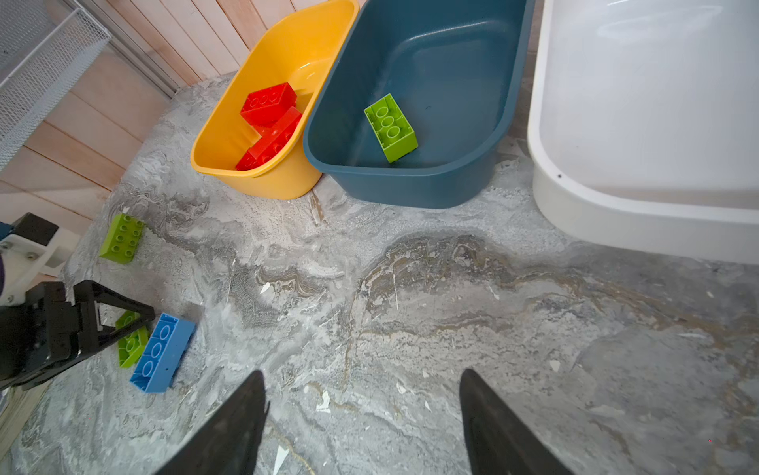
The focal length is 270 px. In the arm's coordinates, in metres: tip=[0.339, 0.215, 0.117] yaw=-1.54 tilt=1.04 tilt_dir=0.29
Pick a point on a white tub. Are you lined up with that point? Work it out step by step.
White tub: at (644, 126)
Where the gripper would land if lowered vertically: (428, 391)
Gap right in the picture ~ 0.176 m
Gap up in the picture ~ 0.159 m
Picture right, in the arm's axes = (cos(yaw), sin(yaw)) = (cos(-1.54), sin(-1.54)) = (0.031, -1.000)
Picture up, in the arm's axes = (-sin(yaw), cos(yaw)) = (1.000, 0.031)
Move = gap right * picture right + gap up * picture up = 0.176 * (0.031, -1.000) + 0.159 * (1.000, 0.031) = (0.164, -0.171) m
New position = tip + move = (0.339, 0.215) + (0.164, -0.171) = (0.503, 0.044) m
Length of the move = sqrt(0.164**2 + (-0.171)**2) = 0.237 m
Lined up (within 0.02 m)? 0.237 >= 0.02, so no
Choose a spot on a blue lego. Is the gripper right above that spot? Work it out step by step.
Blue lego: at (172, 332)
Where the gripper would land if lowered vertically: (428, 391)
Gap right in the picture ~ -0.247 m
Gap up in the picture ~ 0.048 m
Picture right, in the arm's axes = (cos(yaw), sin(yaw)) = (cos(-1.54), sin(-1.54)) = (0.031, -1.000)
Picture up, in the arm's axes = (-sin(yaw), cos(yaw)) = (1.000, 0.031)
Move = gap right * picture right + gap up * picture up = -0.247 * (0.031, -1.000) + 0.048 * (1.000, 0.031) = (0.040, 0.248) m
New position = tip + move = (0.339, 0.215) + (0.040, 0.248) = (0.379, 0.463) m
Length of the move = sqrt(0.040**2 + 0.248**2) = 0.251 m
Lined up (within 0.02 m)? 0.251 >= 0.02, so no
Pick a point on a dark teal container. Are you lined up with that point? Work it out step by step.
Dark teal container: at (441, 53)
Where the gripper would land if lowered vertically: (428, 391)
Gap right in the picture ~ 0.054 m
Gap up in the picture ~ 0.323 m
Picture right, in the arm's axes = (cos(yaw), sin(yaw)) = (cos(-1.54), sin(-1.54)) = (0.031, -1.000)
Picture up, in the arm's axes = (-sin(yaw), cos(yaw)) = (1.000, 0.031)
Move = gap right * picture right + gap up * picture up = 0.054 * (0.031, -1.000) + 0.323 * (1.000, 0.031) = (0.325, -0.044) m
New position = tip + move = (0.339, 0.215) + (0.325, -0.044) = (0.664, 0.171) m
Length of the move = sqrt(0.325**2 + (-0.044)**2) = 0.328 m
Lined up (within 0.02 m)? 0.328 >= 0.02, so no
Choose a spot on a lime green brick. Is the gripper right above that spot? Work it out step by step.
Lime green brick: at (133, 343)
Where the gripper would land if lowered vertically: (428, 391)
Gap right in the picture ~ -0.333 m
Gap up in the picture ~ 0.043 m
Picture right, in the arm's axes = (cos(yaw), sin(yaw)) = (cos(-1.54), sin(-1.54)) = (0.031, -1.000)
Picture up, in the arm's axes = (-sin(yaw), cos(yaw)) = (1.000, 0.031)
Move = gap right * picture right + gap up * picture up = -0.333 * (0.031, -1.000) + 0.043 * (1.000, 0.031) = (0.033, 0.334) m
New position = tip + move = (0.339, 0.215) + (0.033, 0.334) = (0.372, 0.549) m
Length of the move = sqrt(0.033**2 + 0.334**2) = 0.336 m
Lined up (within 0.02 m)? 0.336 >= 0.02, so no
